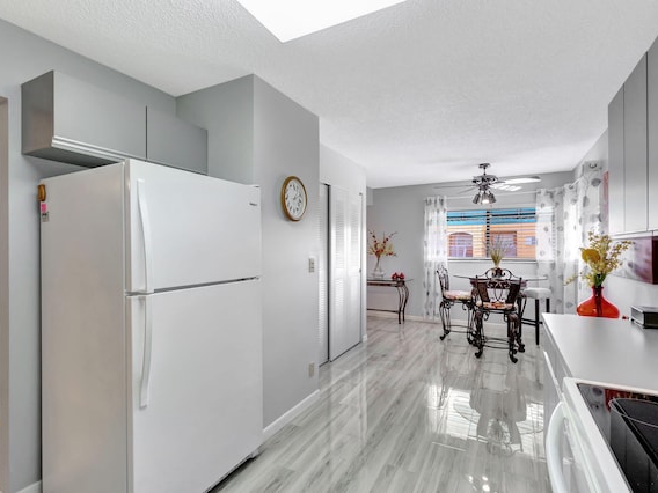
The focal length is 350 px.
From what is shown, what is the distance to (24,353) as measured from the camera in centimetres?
184

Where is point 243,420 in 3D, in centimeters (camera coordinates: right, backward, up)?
(-51, -211, -105)

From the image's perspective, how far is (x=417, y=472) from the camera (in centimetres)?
214

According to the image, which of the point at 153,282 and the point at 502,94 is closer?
the point at 153,282

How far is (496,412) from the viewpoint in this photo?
2.92m

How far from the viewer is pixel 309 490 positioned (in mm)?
1977

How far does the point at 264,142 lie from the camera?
2.48 m

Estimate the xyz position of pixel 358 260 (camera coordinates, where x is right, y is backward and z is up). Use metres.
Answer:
(0.41, -5.02, -0.20)

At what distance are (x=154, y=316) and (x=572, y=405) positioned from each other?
159cm

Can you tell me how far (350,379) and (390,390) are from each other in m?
0.48

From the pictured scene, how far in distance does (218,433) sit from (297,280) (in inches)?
48.6

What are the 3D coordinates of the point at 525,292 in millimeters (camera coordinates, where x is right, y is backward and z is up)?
(2552, -4672, -595)

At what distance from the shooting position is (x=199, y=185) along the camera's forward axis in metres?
1.83

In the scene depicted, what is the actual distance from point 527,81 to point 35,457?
378 cm

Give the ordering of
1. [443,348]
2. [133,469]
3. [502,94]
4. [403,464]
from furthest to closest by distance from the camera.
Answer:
[443,348] → [502,94] → [403,464] → [133,469]

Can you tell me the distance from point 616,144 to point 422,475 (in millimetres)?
2389

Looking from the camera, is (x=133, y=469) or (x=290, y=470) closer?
(x=133, y=469)

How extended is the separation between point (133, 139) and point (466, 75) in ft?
7.11

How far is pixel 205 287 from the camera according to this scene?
1.86 metres

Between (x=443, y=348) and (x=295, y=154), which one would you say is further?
(x=443, y=348)

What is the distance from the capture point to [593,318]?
2154 mm

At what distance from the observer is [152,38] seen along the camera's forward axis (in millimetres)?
1947

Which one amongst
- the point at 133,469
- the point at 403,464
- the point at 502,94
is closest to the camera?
the point at 133,469
